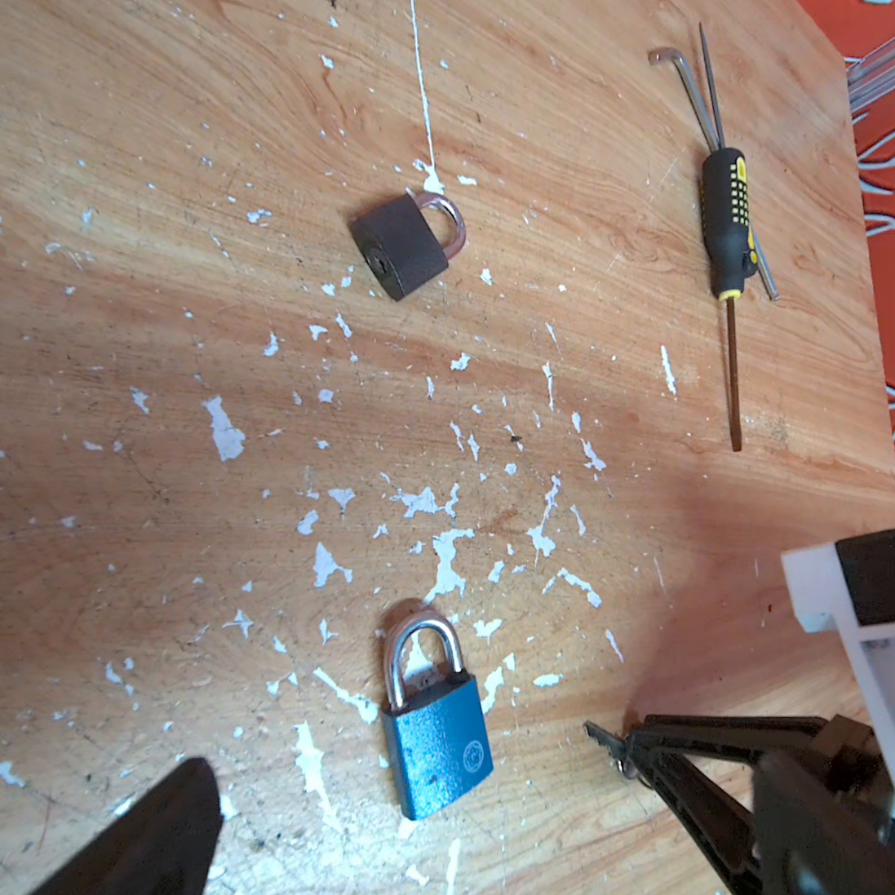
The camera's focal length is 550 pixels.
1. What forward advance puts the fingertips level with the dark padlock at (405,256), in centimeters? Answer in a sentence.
Projected onto the approach axis, the distance from the fingertips to the dark padlock at (405,256) comes to 16.9 cm.
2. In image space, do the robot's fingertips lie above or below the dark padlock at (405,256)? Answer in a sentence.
The robot's fingertips appear below the dark padlock at (405,256) in the picture.
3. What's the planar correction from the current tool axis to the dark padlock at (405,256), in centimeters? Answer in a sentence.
It's 2.7 cm to the left and 6.1 cm up in the gripper's frame.
